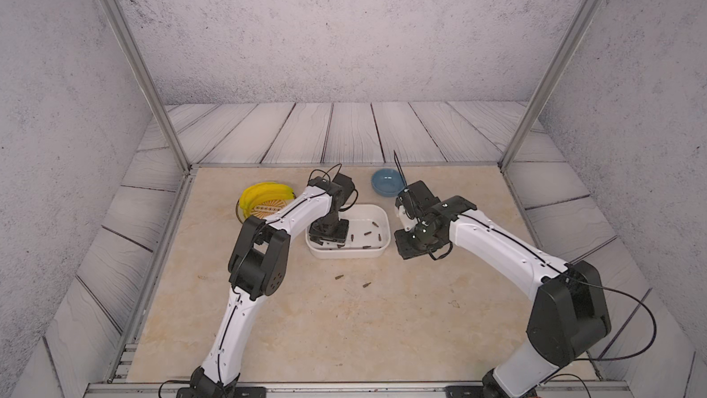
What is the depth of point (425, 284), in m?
0.94
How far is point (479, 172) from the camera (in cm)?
121.7
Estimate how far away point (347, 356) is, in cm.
81.6
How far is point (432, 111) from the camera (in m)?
1.10
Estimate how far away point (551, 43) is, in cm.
93.5
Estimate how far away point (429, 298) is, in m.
0.91
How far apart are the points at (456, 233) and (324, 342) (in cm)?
45.5
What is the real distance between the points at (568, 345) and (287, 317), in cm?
61.9
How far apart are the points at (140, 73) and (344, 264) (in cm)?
80.0
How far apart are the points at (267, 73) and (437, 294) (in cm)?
79.8
